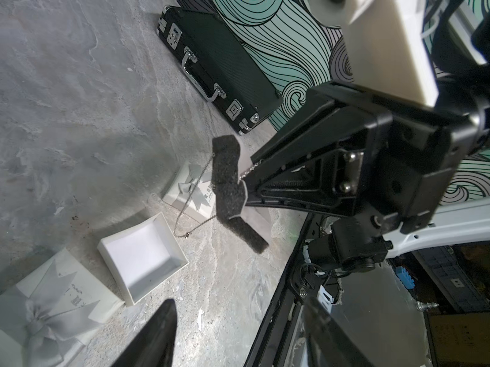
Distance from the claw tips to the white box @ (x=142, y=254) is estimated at 20.2 cm.
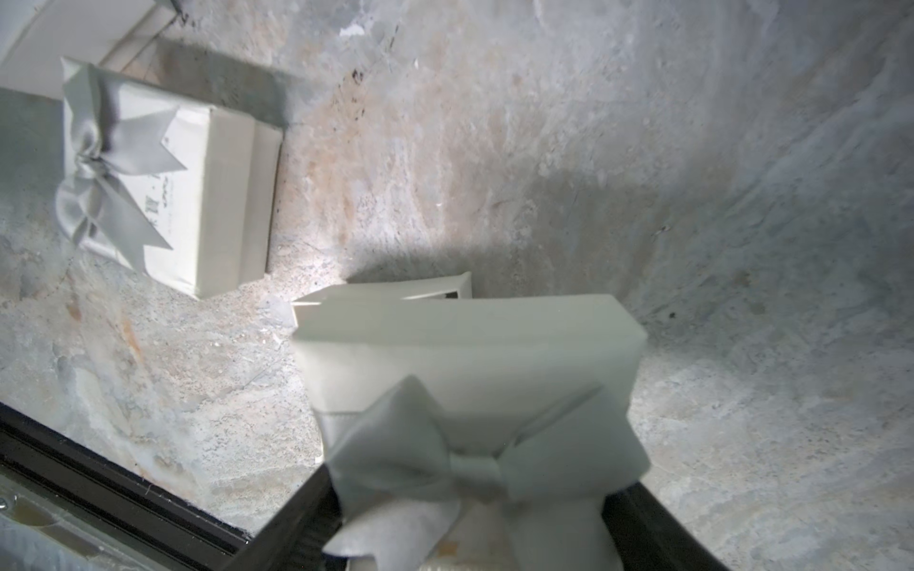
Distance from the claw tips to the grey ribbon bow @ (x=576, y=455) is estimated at 4.2 cm.
